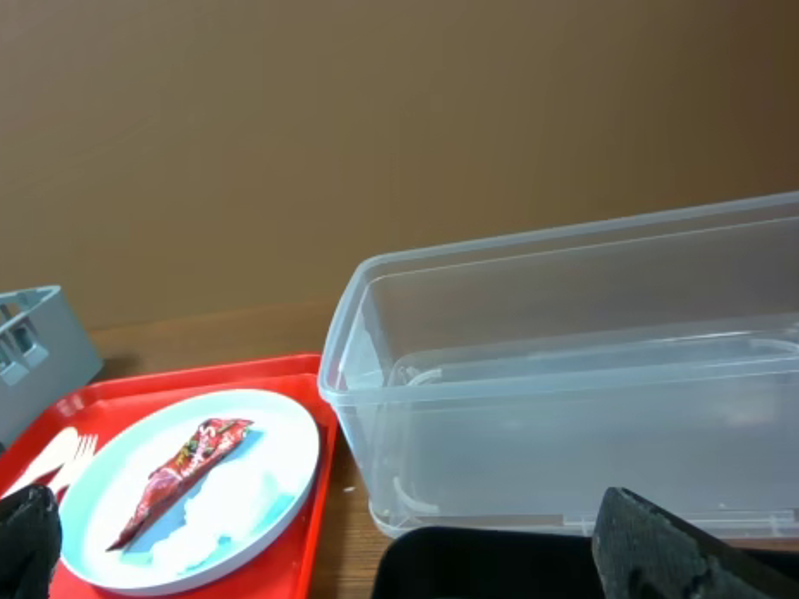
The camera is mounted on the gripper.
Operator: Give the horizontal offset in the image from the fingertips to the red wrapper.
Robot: Left: 8.4 cm
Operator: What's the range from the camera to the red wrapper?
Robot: 42.5 cm
